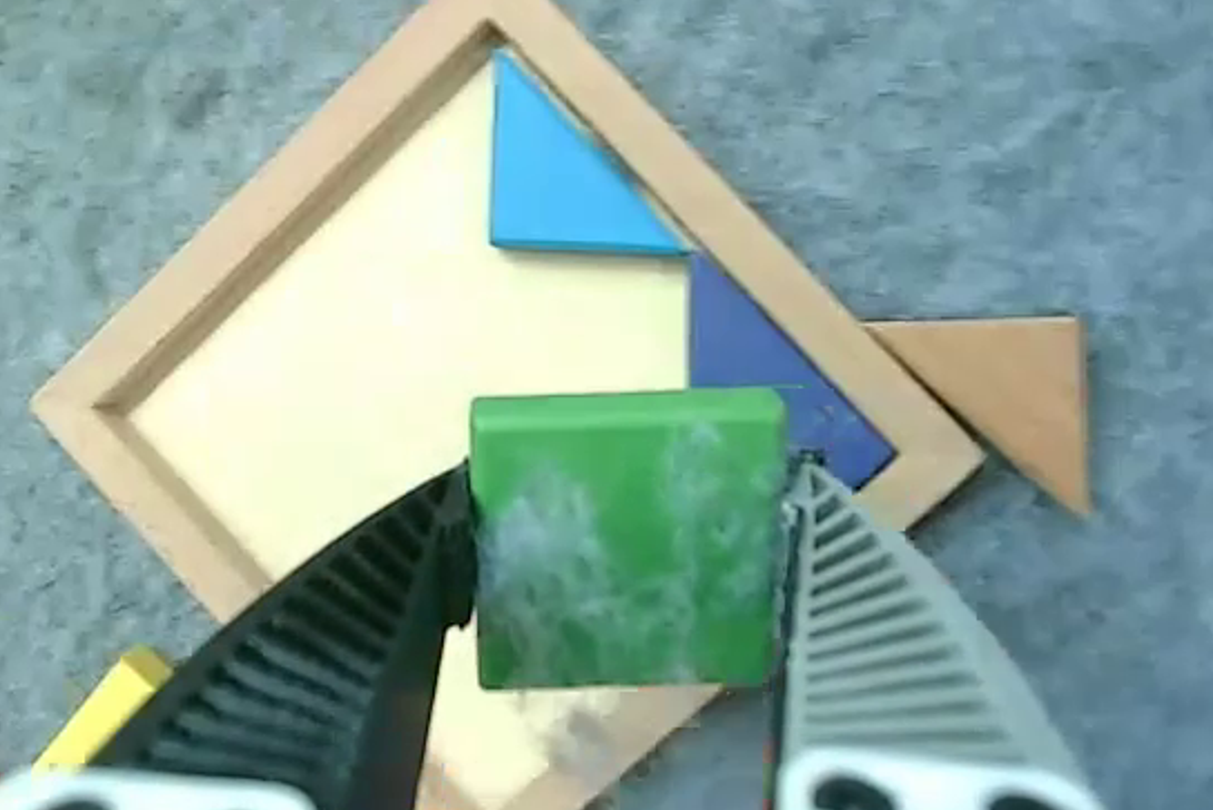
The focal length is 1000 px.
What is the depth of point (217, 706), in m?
0.09
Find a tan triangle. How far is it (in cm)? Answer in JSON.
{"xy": [1011, 380], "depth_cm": 15.8}
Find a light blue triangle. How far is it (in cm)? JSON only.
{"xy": [560, 199], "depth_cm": 16.7}
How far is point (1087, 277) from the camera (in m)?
0.16
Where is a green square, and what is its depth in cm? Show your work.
Pixel: (629, 507)
Edges: (627, 394), (630, 684)
Span in the image = √((630 - 627)² + (684 - 394)²) = 290 px
True span ≈ 3.6 cm
Depth = focal length · true span / span in the image = 1000 · 3.6 / 290 = 12.4 cm
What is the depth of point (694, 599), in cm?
12.3
